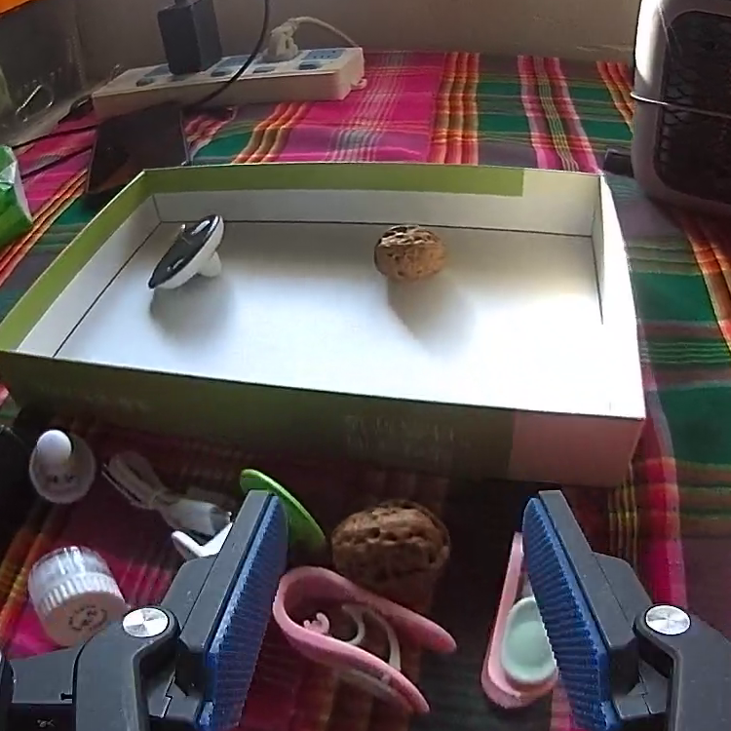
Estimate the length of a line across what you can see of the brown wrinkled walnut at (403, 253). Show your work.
Real size ≈ 3.0 cm
Opposite edges: (374, 253), (445, 253)
Apparent size = 445 - 374 = 71 px
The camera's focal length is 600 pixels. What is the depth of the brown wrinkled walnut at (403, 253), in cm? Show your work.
Depth = focal length * real size / apparent size = 600 * 3.0 / 71 = 25.4 cm
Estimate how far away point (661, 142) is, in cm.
27.4
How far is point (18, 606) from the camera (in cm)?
15.7
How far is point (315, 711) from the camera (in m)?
0.14
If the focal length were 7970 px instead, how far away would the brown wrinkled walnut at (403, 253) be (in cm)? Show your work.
Depth = focal length * real size / apparent size = 7970 * 3.0 / 71 = 336.8 cm
